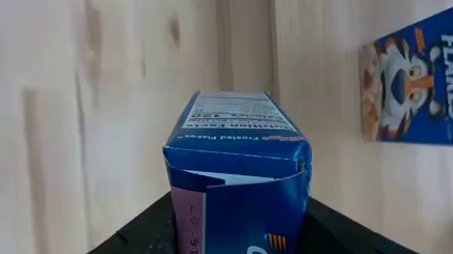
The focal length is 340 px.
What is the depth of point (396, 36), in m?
0.213
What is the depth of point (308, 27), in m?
0.251
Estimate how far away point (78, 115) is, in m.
0.280
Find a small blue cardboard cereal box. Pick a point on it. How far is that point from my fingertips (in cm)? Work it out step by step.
Where the fingertips would meet: pixel (242, 209), depth ≈ 10.9 cm
Small blue cardboard cereal box: pixel (236, 149), depth ≈ 8.6 cm
Forward = object depth − fingertip depth = 8.6 − 10.9 = -2.3 cm
Right of the fingertips ≈ -0.4 cm
Down from the fingertips ≈ -1.9 cm
Total distance = √(forward² + right² + down²) = √((-2.3)² + (-0.4)² + (-1.9)²) = 3.0 cm
